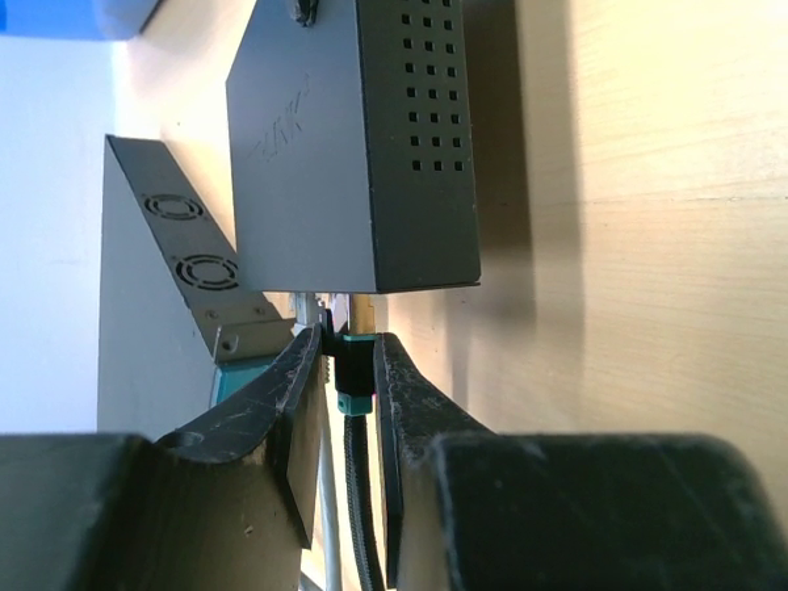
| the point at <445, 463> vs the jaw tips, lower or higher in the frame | lower |
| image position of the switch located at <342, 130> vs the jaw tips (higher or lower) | higher |
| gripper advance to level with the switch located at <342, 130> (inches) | 0.7 |
